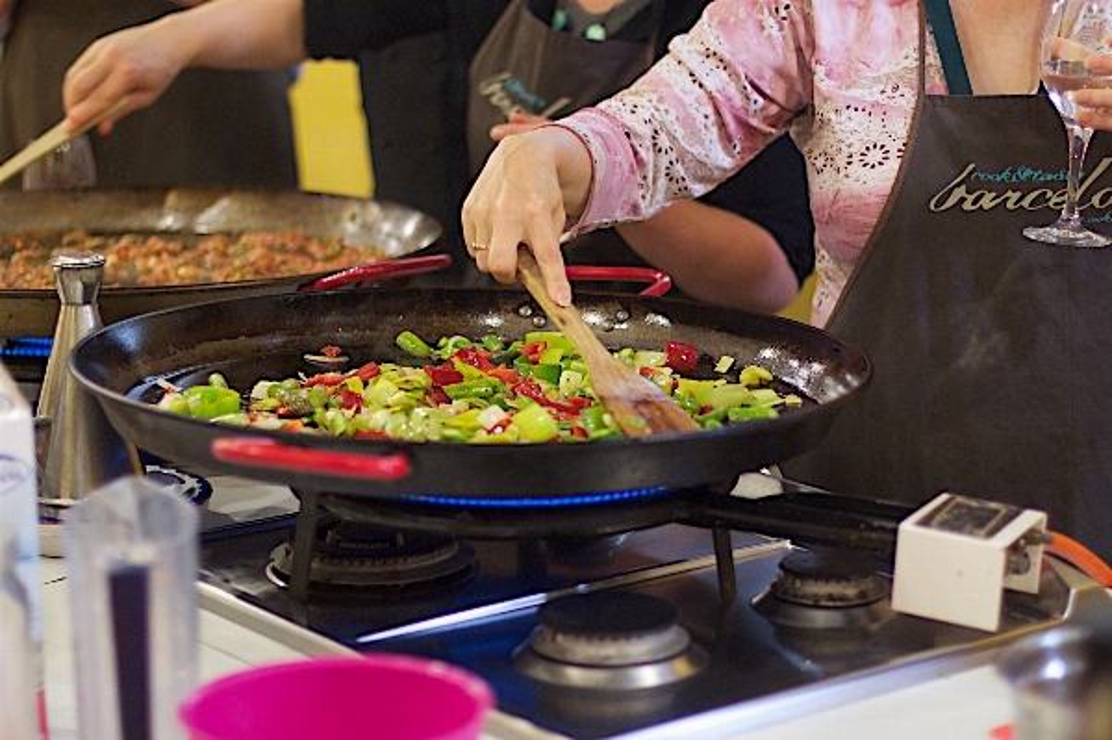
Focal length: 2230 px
The longest measurement of the metal pepper grinder @ <73, 407> is around 0.15 meters.
Measured from the camera, the metal pepper grinder @ <73, 407> is 1.37 meters away.
